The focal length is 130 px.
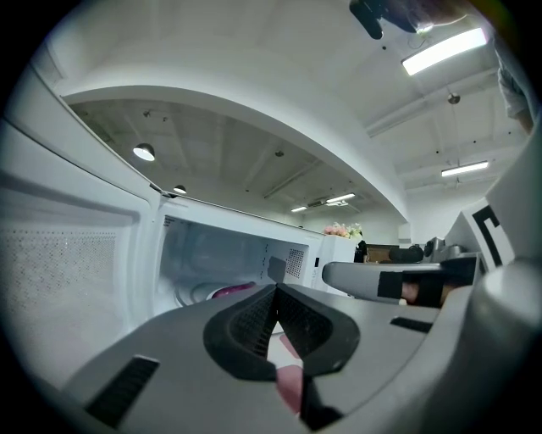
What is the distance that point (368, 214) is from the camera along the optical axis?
427.3 centimetres

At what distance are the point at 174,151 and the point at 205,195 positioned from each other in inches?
82.20

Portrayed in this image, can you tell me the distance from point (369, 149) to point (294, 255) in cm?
287.2

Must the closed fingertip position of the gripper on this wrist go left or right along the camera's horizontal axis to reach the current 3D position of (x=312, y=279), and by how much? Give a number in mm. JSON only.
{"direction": "right", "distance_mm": 84}

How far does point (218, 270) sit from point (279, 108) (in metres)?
1.615

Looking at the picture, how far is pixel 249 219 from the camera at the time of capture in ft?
0.715

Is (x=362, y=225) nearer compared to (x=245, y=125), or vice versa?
(x=245, y=125)

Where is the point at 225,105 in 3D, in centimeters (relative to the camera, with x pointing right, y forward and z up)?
(-47.2, 100.4, 114.7)

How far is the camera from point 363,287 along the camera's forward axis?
77 mm

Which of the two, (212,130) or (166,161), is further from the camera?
(166,161)

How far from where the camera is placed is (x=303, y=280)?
10.34 inches

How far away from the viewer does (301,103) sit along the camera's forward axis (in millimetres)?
1307

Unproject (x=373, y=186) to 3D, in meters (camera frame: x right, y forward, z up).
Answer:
(1.807, 1.892, 0.563)

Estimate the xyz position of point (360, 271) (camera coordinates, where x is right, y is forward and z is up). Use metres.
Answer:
(0.070, 0.086, -0.042)

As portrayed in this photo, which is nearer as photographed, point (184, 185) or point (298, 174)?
point (298, 174)

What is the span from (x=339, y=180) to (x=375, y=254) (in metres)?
2.910

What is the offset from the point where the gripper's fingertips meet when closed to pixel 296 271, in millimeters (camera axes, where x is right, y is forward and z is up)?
(51, 180, -74)

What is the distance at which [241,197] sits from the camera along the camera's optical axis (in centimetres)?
564.0

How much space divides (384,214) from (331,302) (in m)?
5.430

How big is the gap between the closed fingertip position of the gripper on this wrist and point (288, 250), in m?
0.240

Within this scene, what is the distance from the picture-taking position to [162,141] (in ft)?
9.525

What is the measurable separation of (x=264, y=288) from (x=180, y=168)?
19.482ft

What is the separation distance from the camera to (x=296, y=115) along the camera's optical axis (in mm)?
1261

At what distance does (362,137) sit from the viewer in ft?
6.193

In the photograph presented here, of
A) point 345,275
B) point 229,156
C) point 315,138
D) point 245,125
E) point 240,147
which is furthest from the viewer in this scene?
point 229,156

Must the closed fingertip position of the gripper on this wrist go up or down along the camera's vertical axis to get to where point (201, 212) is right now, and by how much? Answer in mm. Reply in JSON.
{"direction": "up", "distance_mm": 63}

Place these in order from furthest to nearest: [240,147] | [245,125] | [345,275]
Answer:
[240,147] → [245,125] → [345,275]
